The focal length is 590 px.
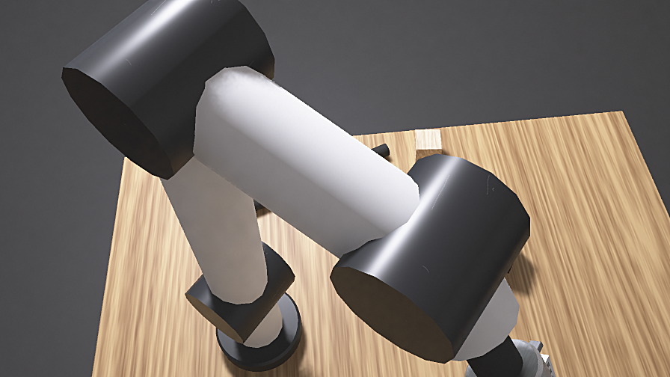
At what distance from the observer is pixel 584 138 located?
1.160 metres

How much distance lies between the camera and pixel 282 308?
38.03 inches

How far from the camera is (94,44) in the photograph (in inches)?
16.15

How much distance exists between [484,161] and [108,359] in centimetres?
75.6

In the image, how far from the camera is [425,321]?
15.18 inches

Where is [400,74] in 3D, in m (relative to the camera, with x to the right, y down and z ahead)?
(0.233, -0.406, 2.116)

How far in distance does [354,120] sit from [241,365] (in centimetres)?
121.9

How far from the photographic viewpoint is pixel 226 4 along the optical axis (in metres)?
0.421

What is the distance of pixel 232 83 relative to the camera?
413 millimetres

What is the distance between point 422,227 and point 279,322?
57.3 centimetres

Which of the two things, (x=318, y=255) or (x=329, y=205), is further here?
(x=318, y=255)

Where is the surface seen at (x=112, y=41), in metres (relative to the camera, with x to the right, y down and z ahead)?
(-0.149, -0.098, 0.398)

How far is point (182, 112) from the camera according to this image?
1.311 ft

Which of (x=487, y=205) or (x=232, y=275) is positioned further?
(x=232, y=275)

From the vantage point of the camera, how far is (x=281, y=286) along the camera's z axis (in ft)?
2.694

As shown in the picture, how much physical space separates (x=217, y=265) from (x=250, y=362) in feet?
1.029

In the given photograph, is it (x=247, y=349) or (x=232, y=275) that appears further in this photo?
(x=247, y=349)

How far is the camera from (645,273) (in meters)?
1.002

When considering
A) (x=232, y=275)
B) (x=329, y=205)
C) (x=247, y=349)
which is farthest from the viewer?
(x=247, y=349)

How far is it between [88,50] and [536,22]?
2.101 metres

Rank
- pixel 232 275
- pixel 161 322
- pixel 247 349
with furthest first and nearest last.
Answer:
1. pixel 161 322
2. pixel 247 349
3. pixel 232 275

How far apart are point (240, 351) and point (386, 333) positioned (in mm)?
533

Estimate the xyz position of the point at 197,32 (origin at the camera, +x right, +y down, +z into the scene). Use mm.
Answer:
(-94, -107, 408)
